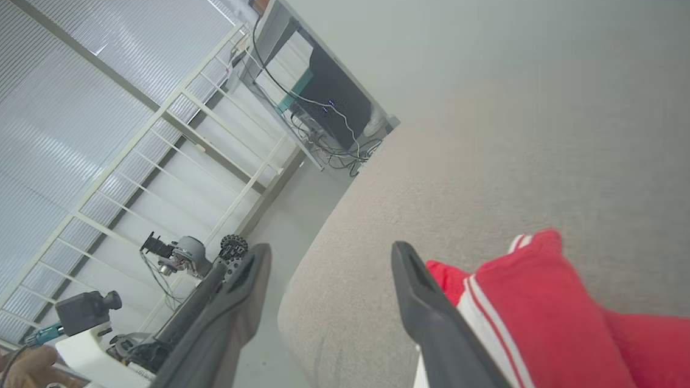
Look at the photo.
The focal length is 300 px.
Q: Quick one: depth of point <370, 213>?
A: I'd say 0.47 meters.
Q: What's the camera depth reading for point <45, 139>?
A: Looks like 1.54 meters.
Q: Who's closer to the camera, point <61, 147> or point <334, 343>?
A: Closer: point <334, 343>
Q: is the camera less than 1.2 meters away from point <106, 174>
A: Nope
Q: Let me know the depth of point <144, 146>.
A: Close to 1.76 meters.
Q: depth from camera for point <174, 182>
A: Close to 1.85 meters.
